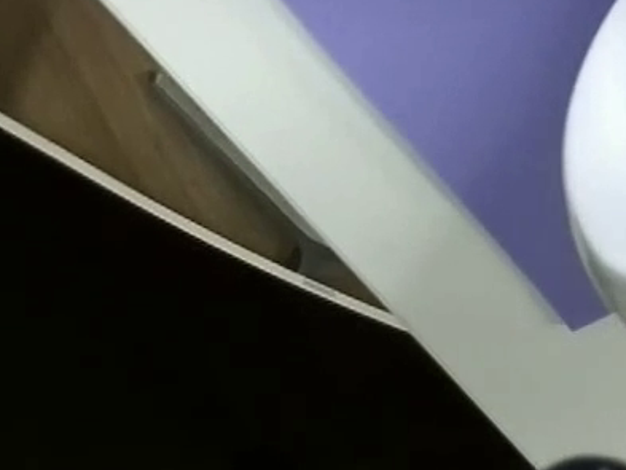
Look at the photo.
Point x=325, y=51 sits 34 cm from the camera.
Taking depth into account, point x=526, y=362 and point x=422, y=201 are 8 cm apart.
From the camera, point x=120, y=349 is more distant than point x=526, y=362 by 64 cm.
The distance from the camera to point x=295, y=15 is 34 cm.
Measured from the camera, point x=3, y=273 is 104 cm away.
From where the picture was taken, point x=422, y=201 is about 37 cm away.
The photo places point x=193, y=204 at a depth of 129 cm.
